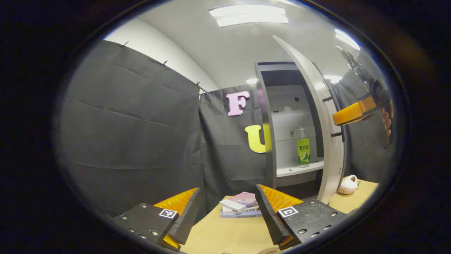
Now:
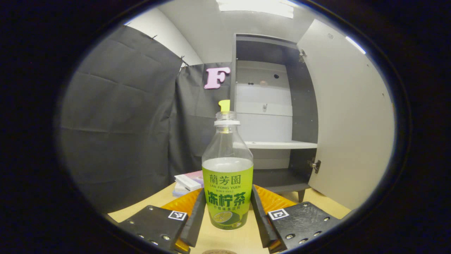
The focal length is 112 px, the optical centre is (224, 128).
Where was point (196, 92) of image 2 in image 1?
[221, 120]
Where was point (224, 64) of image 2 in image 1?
[242, 87]
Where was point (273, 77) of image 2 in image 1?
[294, 100]
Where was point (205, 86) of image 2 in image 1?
[229, 113]
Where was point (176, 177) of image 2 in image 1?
[221, 202]
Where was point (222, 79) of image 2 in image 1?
[243, 104]
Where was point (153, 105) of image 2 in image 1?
[182, 138]
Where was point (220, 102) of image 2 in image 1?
[246, 128]
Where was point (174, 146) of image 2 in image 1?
[208, 174]
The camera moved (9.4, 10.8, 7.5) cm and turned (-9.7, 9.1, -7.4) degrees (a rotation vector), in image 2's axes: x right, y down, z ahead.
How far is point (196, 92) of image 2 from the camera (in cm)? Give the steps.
Match in image 1: (221, 120)
Lens distortion: too large to triangulate
Depth: about 110.1 cm
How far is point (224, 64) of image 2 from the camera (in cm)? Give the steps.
Match in image 1: (242, 87)
Lens distortion: too large to triangulate
Depth: about 114.6 cm
